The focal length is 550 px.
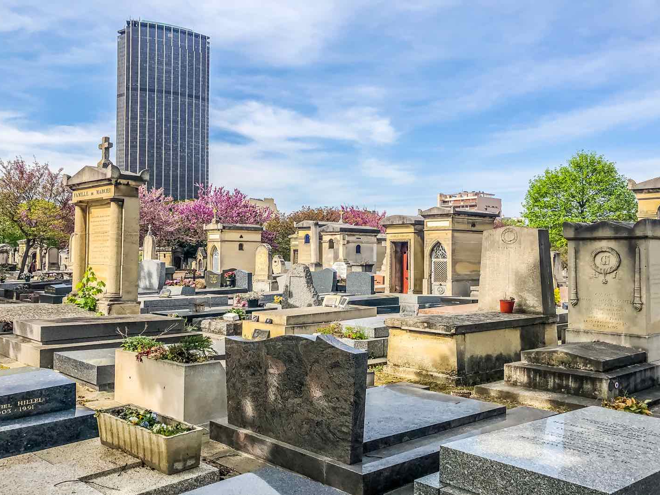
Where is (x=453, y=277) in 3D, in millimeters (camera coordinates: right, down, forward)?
(4949, 1197, 22230)

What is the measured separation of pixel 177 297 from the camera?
683 inches

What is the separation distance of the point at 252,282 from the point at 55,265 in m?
24.6

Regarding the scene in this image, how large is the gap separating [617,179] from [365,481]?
3628cm

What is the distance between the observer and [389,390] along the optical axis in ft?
21.3

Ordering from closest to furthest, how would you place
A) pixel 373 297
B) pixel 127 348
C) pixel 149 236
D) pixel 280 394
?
pixel 280 394
pixel 127 348
pixel 373 297
pixel 149 236

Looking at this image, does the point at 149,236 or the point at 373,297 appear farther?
the point at 149,236

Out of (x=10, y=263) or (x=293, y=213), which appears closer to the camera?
(x=10, y=263)

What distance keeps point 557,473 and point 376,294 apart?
17.6 m

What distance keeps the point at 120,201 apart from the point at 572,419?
10.4 meters

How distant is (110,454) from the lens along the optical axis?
4393 mm

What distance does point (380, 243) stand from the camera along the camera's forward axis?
119 feet

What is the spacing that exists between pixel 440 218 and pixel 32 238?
25253mm

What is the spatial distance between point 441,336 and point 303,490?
4604 millimetres

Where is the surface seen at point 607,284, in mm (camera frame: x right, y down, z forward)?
(4206, 558, 8354)

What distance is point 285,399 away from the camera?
465 cm

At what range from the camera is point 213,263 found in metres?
31.2

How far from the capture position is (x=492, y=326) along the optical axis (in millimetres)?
8373

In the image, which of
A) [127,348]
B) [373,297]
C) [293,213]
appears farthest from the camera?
[293,213]

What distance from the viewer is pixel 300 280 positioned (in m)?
14.6

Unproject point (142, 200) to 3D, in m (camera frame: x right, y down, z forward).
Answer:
(-14.38, -3.60, 42.62)

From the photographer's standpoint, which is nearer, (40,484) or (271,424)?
(40,484)

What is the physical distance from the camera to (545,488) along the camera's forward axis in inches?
116
